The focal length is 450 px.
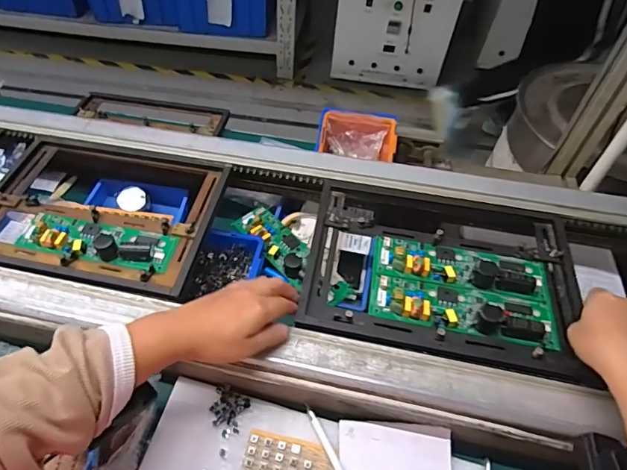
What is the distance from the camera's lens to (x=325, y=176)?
0.62 meters

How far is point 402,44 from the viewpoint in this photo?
212.1 cm

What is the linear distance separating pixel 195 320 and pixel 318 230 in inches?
8.34

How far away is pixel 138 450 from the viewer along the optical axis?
426 mm

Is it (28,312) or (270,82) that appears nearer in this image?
(28,312)

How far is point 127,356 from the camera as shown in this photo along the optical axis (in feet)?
1.13

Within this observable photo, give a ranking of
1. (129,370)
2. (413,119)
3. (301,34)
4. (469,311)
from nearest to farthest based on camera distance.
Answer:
(129,370) → (469,311) → (413,119) → (301,34)

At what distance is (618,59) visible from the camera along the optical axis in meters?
0.69

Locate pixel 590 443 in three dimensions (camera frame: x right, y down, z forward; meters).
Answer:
(0.223, 0.169, 0.386)

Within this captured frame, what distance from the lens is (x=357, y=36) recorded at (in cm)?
212.5

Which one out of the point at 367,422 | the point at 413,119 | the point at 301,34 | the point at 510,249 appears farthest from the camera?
the point at 301,34

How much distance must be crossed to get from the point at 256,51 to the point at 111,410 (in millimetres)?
2144

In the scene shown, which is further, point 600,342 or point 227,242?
point 227,242

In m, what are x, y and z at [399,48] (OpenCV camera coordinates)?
(0.395, -0.869, 2.130)

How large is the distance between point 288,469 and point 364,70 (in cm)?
212.1

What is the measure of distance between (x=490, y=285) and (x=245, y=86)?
200.5cm

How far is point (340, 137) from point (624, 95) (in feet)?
1.38

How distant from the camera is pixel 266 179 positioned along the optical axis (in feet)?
2.13

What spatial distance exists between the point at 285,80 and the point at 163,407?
207.6 centimetres

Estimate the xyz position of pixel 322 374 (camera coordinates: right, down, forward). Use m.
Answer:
(0.008, 0.134, 0.432)

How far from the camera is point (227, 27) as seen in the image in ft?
7.13

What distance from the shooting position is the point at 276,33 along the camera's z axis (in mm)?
2134

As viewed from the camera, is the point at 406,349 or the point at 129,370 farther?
the point at 406,349
